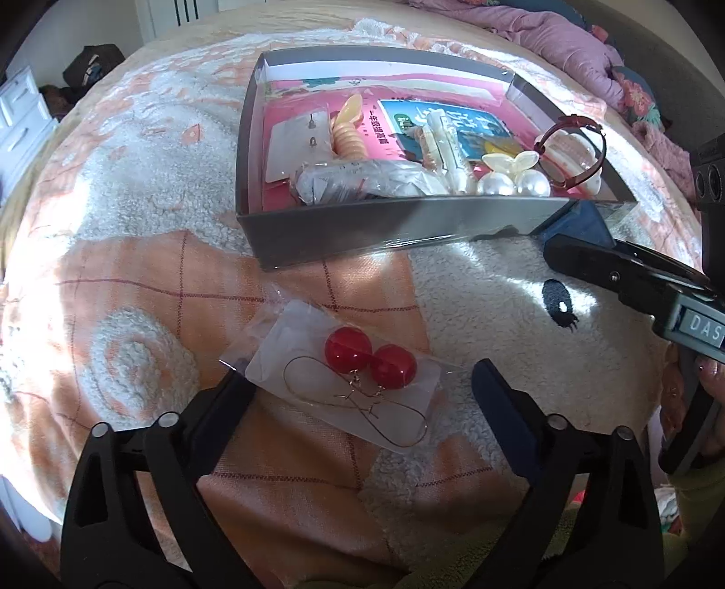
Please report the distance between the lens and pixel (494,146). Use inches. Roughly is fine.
7 in
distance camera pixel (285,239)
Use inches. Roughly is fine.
4 in
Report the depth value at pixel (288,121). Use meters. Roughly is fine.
0.16 m
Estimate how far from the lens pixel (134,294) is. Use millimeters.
102 mm
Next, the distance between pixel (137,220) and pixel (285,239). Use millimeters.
112 mm
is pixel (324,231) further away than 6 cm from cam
yes
